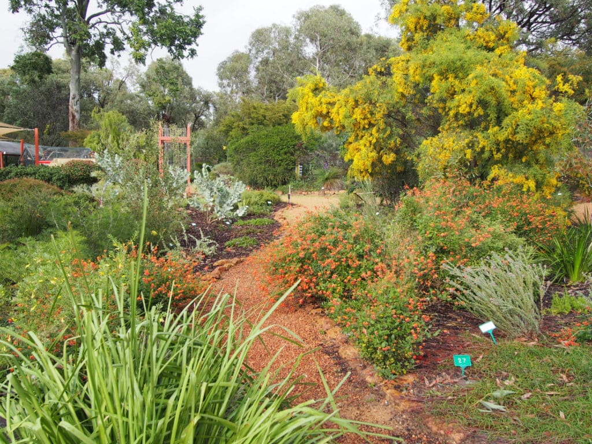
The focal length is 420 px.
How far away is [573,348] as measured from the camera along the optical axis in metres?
2.83

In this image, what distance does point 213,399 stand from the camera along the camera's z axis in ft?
5.58

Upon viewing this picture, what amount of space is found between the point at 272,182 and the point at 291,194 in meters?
1.93

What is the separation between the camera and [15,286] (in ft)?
12.0

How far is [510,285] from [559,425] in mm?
1321

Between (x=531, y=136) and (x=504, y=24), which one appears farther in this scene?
(x=504, y=24)

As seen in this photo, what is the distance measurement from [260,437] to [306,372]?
149cm

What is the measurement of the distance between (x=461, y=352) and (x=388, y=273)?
0.76 m

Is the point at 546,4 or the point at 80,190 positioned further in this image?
the point at 546,4

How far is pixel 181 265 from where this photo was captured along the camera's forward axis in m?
4.20

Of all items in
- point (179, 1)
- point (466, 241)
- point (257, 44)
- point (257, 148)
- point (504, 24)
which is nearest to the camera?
point (466, 241)

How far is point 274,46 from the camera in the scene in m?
33.0

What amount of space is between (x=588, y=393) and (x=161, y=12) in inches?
863

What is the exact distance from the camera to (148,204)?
5.72 metres

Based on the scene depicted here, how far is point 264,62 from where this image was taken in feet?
110

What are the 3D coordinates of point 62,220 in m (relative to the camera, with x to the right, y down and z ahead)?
(-2.75, -0.02, 4.98)

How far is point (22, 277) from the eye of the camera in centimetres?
373

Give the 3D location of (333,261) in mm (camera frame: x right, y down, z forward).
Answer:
(338, 359, 3830)

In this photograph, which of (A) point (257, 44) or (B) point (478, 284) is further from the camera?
(A) point (257, 44)

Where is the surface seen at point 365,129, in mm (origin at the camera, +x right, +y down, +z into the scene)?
(1309, -1747, 7996)

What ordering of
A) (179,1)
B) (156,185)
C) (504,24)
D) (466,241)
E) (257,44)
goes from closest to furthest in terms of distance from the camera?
(466,241) < (156,185) < (504,24) < (179,1) < (257,44)

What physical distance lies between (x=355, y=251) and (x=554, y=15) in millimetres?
17988

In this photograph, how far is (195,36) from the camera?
64.7ft
